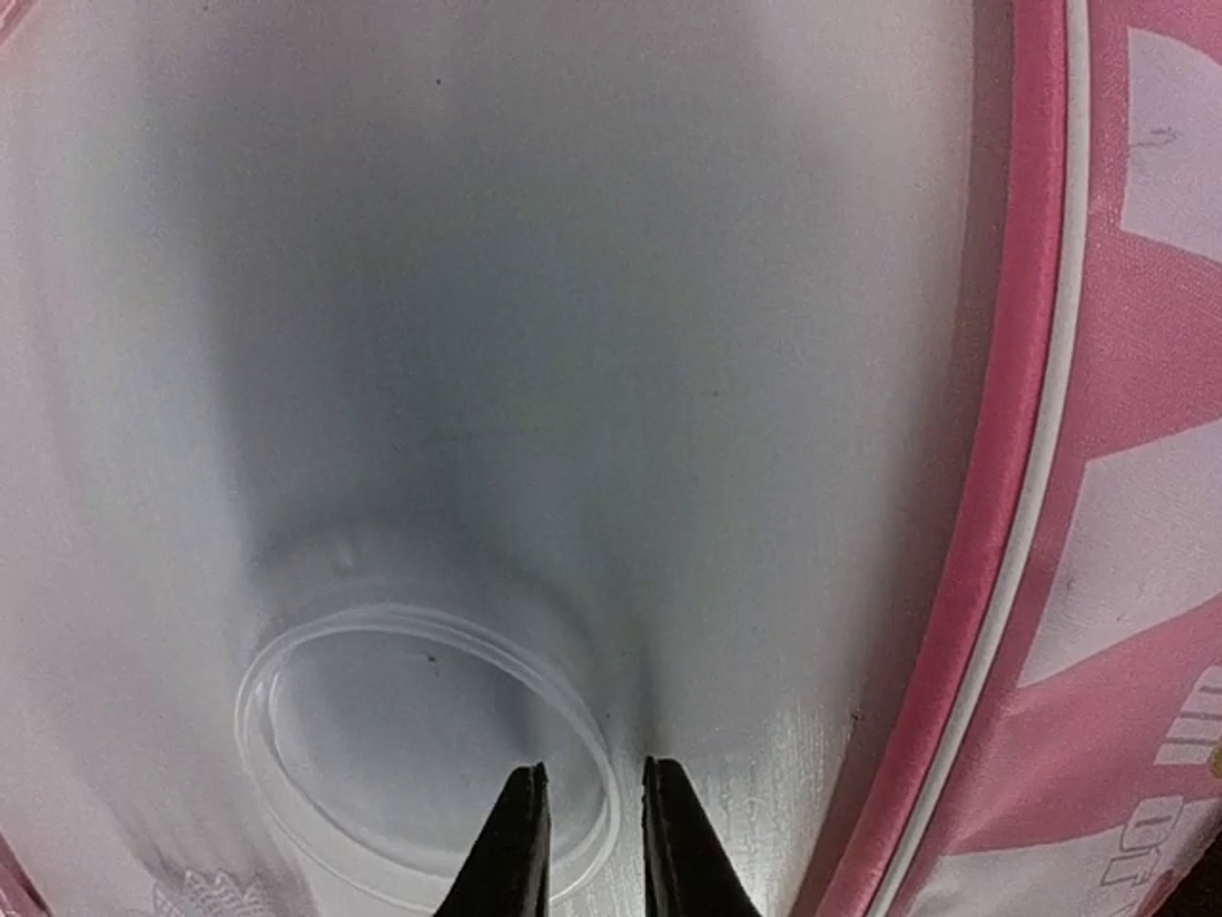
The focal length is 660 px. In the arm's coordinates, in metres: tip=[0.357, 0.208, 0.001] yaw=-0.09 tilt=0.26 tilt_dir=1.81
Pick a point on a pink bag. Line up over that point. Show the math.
Pink bag: at (1051, 782)
Spot straight below the gripper: (596, 775)
Offset right in the image ≈ 0.070 m
Offset up in the image ≈ 0.007 m
Image right, in the arm's axes = (cos(yaw), sin(yaw)) = (cos(-0.09), sin(-0.09)) = (0.996, -0.090)
Image up, in the arm's axes = (-sin(yaw), cos(yaw)) = (0.090, 0.996)
Move = offset right · image right + offset up · image up = 0.070 · (0.996, -0.090) + 0.007 · (0.090, 0.996) = (0.070, 0.001) m
New position = tip + move = (0.357, 0.208) + (0.070, 0.001) = (0.427, 0.209) m
Distance to move = √(0.070² + 0.001²) = 0.070 m
Lined up already (within 0.02 m)? 0.070 ≥ 0.02, so no
